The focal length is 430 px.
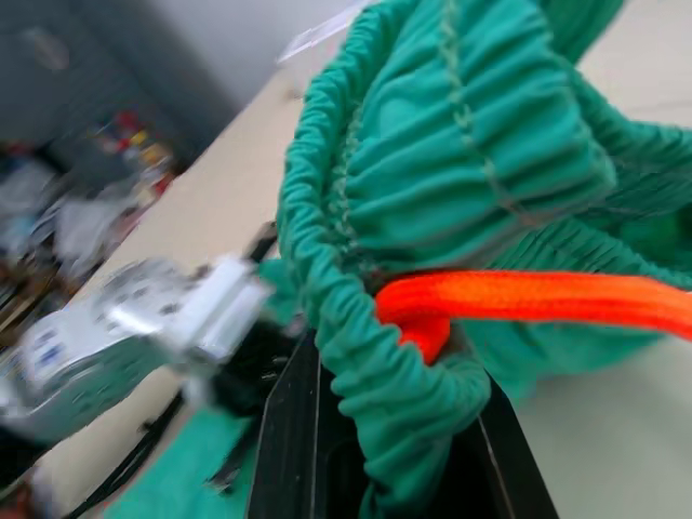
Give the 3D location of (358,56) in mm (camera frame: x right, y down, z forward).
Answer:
(3, -36, 75)

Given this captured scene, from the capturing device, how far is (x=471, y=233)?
0.200 feet

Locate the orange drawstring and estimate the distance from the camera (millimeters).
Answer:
[541, 302], 56 millimeters

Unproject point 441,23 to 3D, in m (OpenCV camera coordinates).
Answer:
(0.015, -0.036, 0.063)

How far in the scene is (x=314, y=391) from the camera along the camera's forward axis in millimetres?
62

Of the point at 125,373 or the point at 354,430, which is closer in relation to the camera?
the point at 354,430

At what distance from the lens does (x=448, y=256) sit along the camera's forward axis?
0.062 meters

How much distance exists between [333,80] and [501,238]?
40mm

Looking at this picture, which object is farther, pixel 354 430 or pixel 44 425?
pixel 44 425

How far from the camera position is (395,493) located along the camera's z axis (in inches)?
2.37

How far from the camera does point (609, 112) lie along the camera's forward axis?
0.068 metres

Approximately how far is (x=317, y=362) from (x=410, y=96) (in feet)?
0.142

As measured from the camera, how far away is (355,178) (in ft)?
0.214

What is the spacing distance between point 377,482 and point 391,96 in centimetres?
5.8

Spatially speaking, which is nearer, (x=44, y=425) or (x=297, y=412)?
(x=297, y=412)

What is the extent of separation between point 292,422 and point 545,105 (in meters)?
0.056

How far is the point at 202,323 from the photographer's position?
0.654ft

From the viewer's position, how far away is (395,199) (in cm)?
6.2
